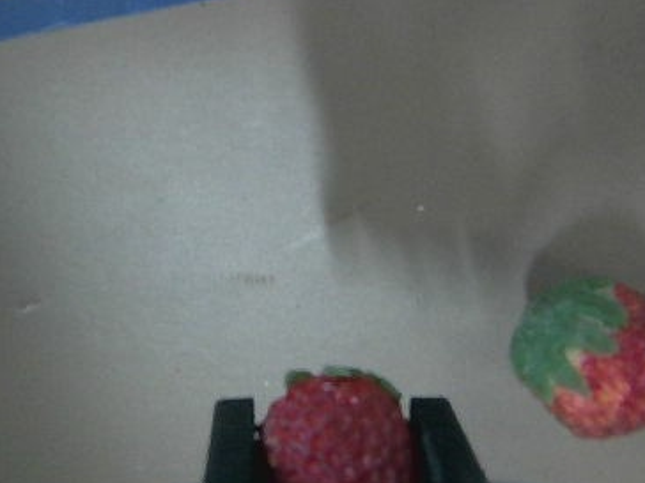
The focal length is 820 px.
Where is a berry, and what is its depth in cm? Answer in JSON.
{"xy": [341, 457], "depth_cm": 13.3}
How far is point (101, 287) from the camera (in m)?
0.202
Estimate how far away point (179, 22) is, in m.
0.176
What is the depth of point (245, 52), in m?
0.176
